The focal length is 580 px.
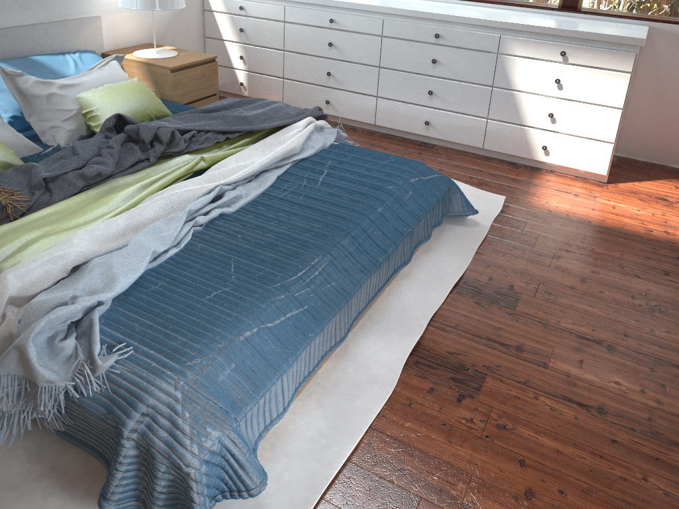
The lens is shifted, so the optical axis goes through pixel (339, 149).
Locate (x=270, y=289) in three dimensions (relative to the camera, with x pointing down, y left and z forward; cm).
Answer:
(44, 21, 181)

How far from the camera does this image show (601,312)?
90.1 inches

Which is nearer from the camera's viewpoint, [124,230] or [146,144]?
[124,230]

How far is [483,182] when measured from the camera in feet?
11.2

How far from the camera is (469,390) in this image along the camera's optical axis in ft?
6.11

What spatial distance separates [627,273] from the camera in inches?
101

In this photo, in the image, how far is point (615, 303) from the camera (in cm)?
235

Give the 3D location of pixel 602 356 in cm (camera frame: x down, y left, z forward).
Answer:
(73, -93, 205)

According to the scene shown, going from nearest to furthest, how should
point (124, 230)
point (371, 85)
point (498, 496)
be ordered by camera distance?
point (498, 496) → point (124, 230) → point (371, 85)

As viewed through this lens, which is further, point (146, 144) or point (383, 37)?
point (383, 37)

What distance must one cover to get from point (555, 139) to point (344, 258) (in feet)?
6.59

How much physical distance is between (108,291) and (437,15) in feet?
8.82

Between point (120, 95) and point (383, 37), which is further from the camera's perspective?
point (383, 37)

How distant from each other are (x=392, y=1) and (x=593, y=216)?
1.97m

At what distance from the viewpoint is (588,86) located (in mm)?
3349

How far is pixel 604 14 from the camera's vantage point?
3.75m

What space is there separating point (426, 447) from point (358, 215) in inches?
35.4

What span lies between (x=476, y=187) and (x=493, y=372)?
151 cm

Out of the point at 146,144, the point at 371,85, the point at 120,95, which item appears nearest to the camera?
the point at 146,144

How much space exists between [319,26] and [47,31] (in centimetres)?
173

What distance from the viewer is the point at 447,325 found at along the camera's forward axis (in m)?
2.16

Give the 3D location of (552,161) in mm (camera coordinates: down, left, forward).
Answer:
(73, -1315, 3579)

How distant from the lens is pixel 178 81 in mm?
3544
